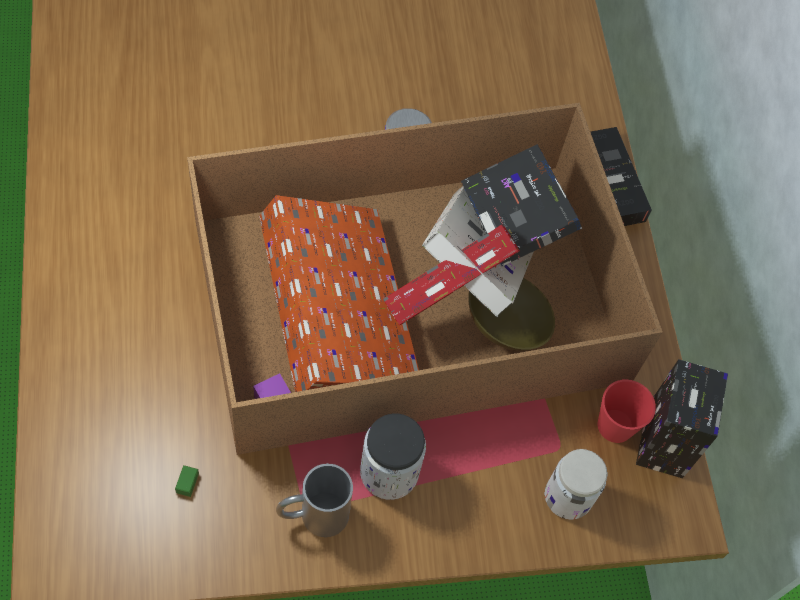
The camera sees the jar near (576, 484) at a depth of 1.64 meters.
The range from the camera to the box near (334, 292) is 1.75 meters.
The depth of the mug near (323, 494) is 1.71 meters.
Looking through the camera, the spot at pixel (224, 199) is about 1.86 meters away.
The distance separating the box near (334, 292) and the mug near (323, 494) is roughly 0.29 meters.
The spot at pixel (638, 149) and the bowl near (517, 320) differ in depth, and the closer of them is the bowl near (517, 320).
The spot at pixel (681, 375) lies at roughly 1.66 meters from the camera.
